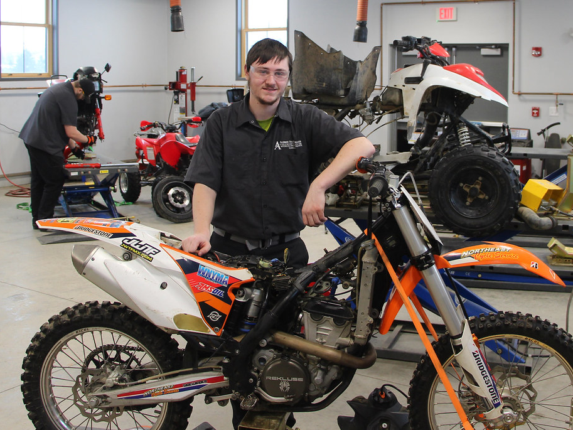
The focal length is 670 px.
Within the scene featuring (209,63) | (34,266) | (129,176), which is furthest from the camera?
(209,63)

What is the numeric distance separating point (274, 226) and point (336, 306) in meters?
0.44

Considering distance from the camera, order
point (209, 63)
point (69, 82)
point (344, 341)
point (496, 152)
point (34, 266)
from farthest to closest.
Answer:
point (209, 63) > point (69, 82) > point (34, 266) > point (496, 152) > point (344, 341)

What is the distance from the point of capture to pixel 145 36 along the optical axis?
11810mm

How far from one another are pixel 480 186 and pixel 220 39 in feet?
27.1

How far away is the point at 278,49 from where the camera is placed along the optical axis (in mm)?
2559

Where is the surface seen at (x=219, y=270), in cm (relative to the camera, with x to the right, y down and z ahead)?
(-25, 21, 249)

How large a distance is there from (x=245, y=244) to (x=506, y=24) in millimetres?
7976

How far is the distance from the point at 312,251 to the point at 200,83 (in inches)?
256

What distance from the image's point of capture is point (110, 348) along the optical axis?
265cm

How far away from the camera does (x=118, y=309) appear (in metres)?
2.59

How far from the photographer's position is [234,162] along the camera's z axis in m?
2.69

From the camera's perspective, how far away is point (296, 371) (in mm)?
2467

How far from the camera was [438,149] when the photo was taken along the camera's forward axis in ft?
15.8

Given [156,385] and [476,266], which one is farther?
[476,266]

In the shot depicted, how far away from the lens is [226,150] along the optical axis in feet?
8.84

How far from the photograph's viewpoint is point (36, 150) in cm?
673

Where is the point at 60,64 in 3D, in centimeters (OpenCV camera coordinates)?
(-354, -236, 1049)

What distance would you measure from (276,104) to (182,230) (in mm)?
4721

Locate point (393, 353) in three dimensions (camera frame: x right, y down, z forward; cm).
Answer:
(60, 78, 373)

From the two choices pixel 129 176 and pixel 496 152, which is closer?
pixel 496 152

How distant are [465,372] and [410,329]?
1.74 metres

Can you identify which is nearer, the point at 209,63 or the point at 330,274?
the point at 330,274
